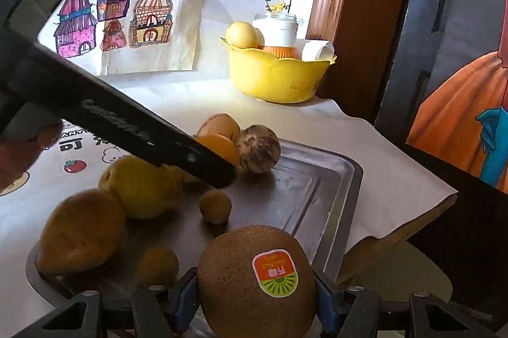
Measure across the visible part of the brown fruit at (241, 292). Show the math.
Physical size ≈ 4.6 cm
Edge pixels: (200, 297), (315, 284)
Size in the image = sqrt((315 - 200)^2 + (297 - 284)^2) = 116 px
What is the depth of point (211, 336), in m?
0.154
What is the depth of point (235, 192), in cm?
28.9
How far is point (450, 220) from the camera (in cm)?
78.0
